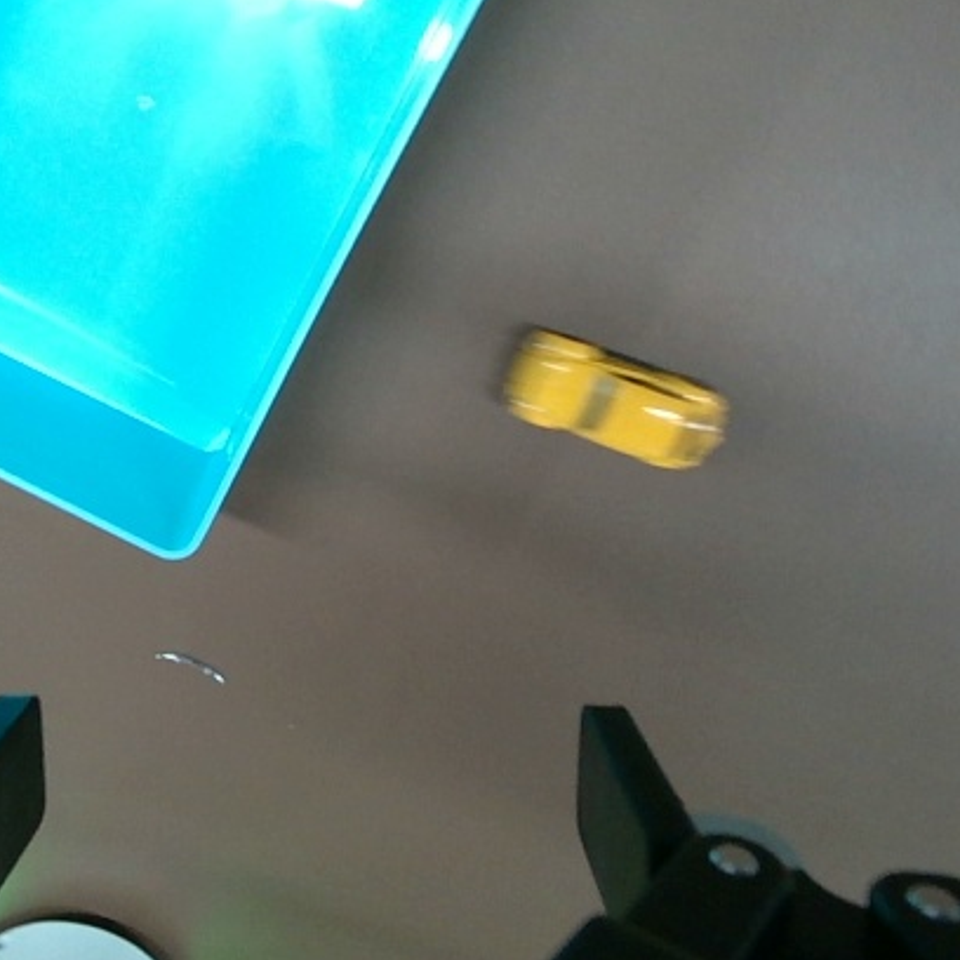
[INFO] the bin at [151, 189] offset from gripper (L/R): 10.0 centimetres to the left.
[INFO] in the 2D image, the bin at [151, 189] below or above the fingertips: Above.
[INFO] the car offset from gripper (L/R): 13.0 centimetres to the right.
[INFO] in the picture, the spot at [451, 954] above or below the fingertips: Below.
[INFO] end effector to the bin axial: 30.8 centimetres.
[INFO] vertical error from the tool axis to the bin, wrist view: 14.7 centimetres up.
